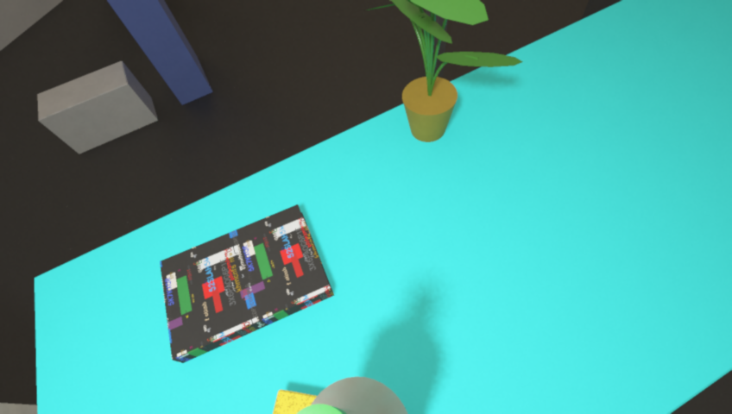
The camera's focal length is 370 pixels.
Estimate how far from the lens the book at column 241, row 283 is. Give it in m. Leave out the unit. 0.49
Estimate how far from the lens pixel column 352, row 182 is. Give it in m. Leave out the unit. 0.58
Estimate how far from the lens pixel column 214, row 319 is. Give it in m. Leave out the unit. 0.47
